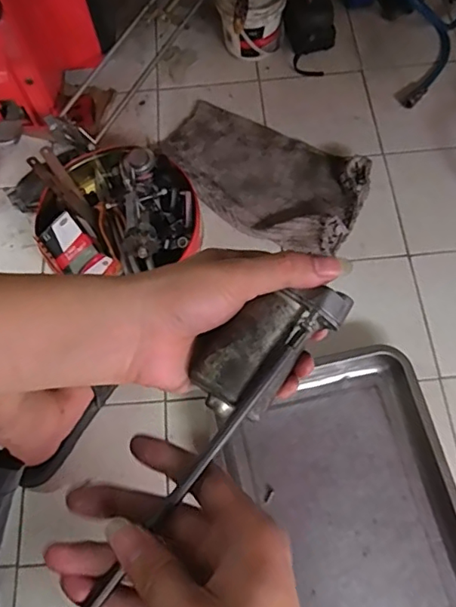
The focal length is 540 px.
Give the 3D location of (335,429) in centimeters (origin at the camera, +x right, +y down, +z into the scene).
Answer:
(14.9, 17.3, 77.7)

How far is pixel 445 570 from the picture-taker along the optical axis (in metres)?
0.710

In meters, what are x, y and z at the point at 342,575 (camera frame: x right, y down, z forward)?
(0.143, 0.338, 0.718)

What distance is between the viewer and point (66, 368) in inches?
11.77

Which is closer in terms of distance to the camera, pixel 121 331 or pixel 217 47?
pixel 121 331

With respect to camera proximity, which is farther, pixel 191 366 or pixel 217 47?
pixel 217 47

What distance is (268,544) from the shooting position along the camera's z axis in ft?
0.850

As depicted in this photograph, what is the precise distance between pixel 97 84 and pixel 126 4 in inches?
9.37

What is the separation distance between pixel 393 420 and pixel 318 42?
70.3 centimetres

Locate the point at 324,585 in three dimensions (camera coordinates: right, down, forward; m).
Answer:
(0.120, 0.349, 0.718)

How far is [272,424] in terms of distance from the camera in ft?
2.581

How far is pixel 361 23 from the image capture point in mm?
1055

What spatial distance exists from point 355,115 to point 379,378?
1.595ft

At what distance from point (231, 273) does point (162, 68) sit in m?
0.874

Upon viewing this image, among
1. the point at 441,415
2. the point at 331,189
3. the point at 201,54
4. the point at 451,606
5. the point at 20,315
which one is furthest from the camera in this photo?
the point at 201,54

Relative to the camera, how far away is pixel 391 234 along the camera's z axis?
88.2cm

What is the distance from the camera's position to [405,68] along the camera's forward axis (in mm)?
1008

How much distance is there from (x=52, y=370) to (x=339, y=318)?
0.162m

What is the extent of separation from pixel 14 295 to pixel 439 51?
1.018 m

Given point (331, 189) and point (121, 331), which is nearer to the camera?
point (121, 331)

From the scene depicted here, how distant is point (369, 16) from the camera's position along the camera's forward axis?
1.063 meters

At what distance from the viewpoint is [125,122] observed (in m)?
0.987

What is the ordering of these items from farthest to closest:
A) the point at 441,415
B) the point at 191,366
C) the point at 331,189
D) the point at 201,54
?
1. the point at 201,54
2. the point at 331,189
3. the point at 441,415
4. the point at 191,366
